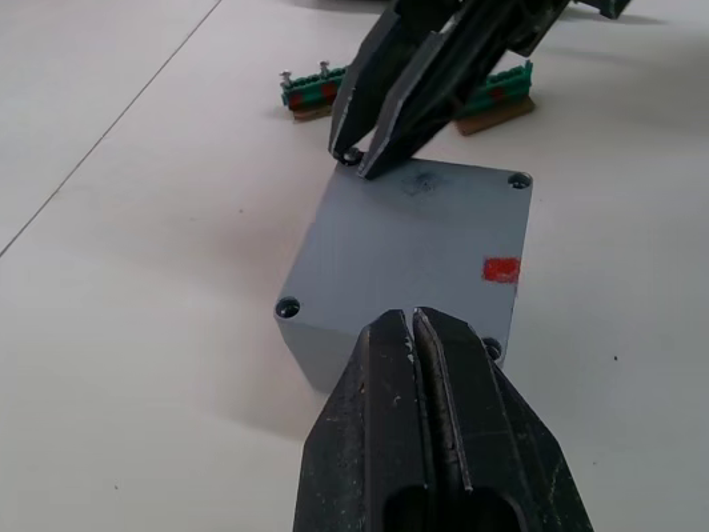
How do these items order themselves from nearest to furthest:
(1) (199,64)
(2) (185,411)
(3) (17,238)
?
(2) (185,411), (3) (17,238), (1) (199,64)

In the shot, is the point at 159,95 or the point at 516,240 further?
the point at 159,95

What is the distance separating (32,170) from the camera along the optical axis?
29.5 centimetres

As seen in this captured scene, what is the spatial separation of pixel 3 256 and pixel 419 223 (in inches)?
8.54

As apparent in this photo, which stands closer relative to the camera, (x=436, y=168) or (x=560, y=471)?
(x=560, y=471)

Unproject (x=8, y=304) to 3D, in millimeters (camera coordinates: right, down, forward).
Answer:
(-162, 18, 245)

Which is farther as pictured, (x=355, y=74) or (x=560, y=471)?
(x=355, y=74)

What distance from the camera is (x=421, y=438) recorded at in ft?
0.203

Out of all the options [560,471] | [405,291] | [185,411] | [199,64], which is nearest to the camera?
[560,471]

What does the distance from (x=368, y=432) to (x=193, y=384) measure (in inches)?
6.47

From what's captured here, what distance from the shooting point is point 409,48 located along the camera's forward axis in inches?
7.43

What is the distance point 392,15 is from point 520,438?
0.530 feet

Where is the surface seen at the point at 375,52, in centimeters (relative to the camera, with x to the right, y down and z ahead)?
(0.7, -7.3, 18.2)

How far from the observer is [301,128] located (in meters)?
0.289

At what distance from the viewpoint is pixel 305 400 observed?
201 mm

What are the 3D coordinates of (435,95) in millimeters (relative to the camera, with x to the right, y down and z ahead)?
(26, -54, 169)

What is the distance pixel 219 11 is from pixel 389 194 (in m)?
0.257

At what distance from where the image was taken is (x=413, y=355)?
0.248 feet

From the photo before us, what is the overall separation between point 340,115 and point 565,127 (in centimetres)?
14.0

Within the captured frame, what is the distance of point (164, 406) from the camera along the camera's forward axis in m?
0.205

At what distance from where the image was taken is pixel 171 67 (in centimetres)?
33.3

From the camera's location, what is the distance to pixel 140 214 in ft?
0.879
